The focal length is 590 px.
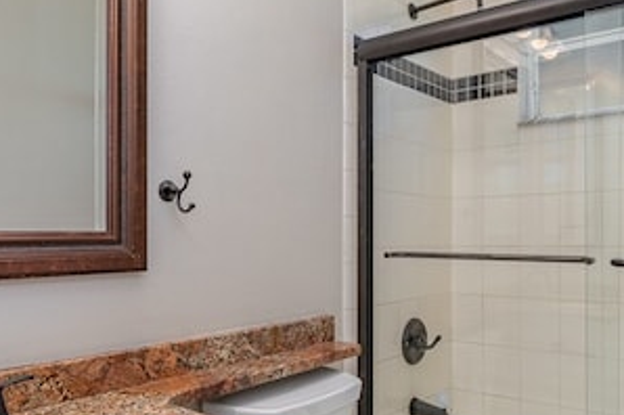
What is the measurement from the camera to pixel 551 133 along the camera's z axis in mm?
2112

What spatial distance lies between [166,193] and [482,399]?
150cm

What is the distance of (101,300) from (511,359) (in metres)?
1.56

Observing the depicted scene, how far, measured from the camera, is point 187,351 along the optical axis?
1335mm

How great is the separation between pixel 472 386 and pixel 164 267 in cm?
142

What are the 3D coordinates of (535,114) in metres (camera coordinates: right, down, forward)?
(0.79, -0.32, 2.15)

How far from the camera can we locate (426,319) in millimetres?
2190

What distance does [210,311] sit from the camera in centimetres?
143

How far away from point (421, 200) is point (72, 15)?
138 centimetres

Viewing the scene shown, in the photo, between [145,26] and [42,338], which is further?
[145,26]

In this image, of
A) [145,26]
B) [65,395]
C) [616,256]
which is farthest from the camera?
[616,256]

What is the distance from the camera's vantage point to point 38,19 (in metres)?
1.17

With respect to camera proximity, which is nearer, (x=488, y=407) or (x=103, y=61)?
(x=103, y=61)

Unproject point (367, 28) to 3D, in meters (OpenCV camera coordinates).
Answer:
(0.18, -0.59, 2.02)

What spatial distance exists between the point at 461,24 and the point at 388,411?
1.27 meters

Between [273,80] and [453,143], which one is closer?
[273,80]

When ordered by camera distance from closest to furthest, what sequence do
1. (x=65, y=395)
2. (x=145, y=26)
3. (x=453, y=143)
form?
(x=65, y=395) < (x=145, y=26) < (x=453, y=143)

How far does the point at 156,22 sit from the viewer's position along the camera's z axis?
1350 millimetres

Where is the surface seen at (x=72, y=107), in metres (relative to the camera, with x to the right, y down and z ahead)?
(-0.48, -0.19, 1.20)

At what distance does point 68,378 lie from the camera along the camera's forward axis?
3.62ft

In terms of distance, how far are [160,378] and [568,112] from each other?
5.31ft

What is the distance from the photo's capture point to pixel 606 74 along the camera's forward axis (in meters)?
1.96

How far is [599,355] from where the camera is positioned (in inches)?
77.0
